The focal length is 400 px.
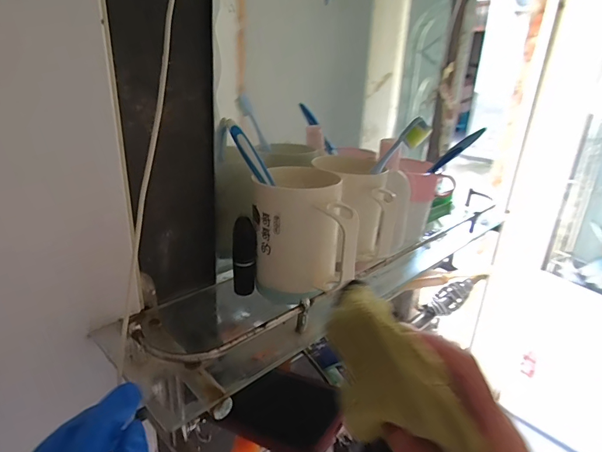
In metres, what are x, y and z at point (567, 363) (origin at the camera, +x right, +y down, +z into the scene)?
(0.748, 0.386, 1.132)

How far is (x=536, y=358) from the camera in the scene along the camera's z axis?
1.189 meters

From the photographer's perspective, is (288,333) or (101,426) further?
(288,333)

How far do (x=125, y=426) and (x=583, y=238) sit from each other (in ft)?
3.830

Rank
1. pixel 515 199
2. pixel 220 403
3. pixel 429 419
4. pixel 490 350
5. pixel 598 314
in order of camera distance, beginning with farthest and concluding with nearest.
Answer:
pixel 490 350, pixel 515 199, pixel 598 314, pixel 220 403, pixel 429 419

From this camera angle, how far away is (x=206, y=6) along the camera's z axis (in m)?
0.314

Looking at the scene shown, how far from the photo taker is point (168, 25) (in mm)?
251

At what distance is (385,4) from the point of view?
1.192 meters

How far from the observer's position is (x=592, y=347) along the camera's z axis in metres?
1.071

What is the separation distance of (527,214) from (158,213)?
110.1 centimetres

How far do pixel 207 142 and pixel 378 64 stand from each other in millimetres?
1078

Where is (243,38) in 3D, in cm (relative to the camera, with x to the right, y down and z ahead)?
(-28.3, -91.9, 198.2)

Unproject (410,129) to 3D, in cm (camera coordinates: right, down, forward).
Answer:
(9.7, -8.5, 35.4)

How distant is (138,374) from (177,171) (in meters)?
0.165

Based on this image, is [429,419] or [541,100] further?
[541,100]

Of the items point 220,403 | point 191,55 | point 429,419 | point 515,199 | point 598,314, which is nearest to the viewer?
point 429,419

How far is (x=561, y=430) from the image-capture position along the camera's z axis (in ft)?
3.812

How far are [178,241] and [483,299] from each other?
3.836 ft

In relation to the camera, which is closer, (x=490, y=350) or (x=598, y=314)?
(x=598, y=314)

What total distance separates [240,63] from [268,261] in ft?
6.159

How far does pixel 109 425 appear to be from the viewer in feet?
0.671

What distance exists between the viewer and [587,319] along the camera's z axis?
1.066m

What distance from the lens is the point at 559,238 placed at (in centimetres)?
106.9
